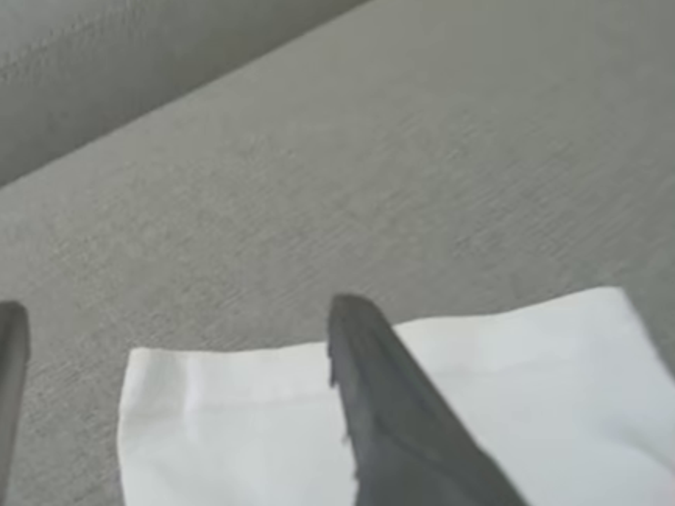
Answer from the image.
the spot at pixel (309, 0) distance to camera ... 47 centimeters
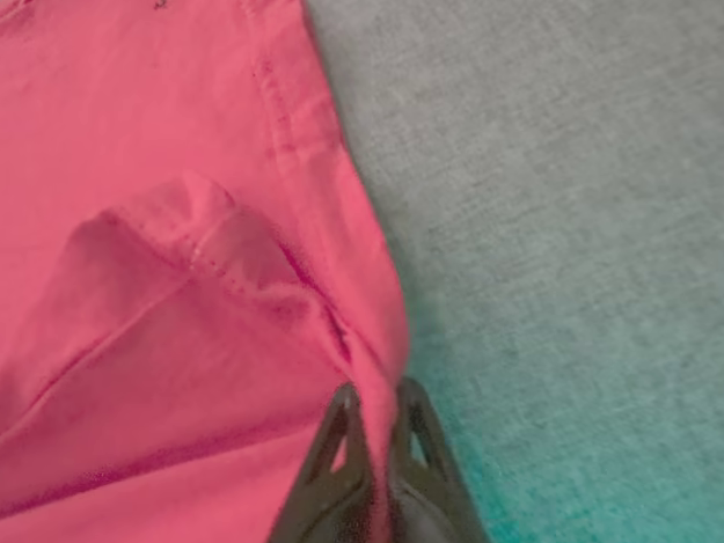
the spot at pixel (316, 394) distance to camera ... 11 centimeters
